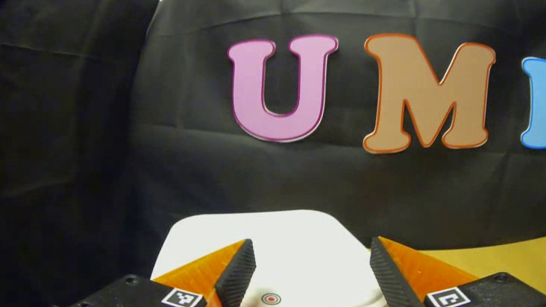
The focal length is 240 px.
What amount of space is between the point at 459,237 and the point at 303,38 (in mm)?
740

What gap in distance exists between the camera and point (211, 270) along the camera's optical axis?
117 mm

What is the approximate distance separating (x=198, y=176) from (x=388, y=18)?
72.2 cm

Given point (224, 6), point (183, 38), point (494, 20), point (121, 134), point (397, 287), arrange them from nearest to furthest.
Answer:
1. point (397, 287)
2. point (494, 20)
3. point (224, 6)
4. point (183, 38)
5. point (121, 134)

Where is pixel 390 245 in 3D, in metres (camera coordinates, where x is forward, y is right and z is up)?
(0.128, 0.072, -0.070)

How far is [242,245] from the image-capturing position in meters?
0.15

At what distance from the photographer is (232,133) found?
2.082 feet

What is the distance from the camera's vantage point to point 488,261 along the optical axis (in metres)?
0.34

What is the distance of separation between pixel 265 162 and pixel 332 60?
33.2 cm

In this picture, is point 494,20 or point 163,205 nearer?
point 494,20

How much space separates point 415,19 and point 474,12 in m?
0.17

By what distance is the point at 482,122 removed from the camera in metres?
0.38

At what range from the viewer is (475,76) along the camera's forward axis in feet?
1.15

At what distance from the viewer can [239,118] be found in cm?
61.8

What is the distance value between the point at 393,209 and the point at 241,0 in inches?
31.12

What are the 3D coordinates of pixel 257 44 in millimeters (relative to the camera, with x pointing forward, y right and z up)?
(559, -51, 322)

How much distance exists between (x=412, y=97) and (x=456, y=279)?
1.524 feet

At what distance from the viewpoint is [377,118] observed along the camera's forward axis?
47.2 centimetres

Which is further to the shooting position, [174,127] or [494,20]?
[174,127]

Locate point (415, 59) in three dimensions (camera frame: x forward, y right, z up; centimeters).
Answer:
(39.3, 29.4, 22.5)

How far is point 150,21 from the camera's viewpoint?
0.70m

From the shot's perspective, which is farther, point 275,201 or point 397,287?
point 275,201

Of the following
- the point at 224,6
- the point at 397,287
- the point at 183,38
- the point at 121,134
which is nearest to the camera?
the point at 397,287
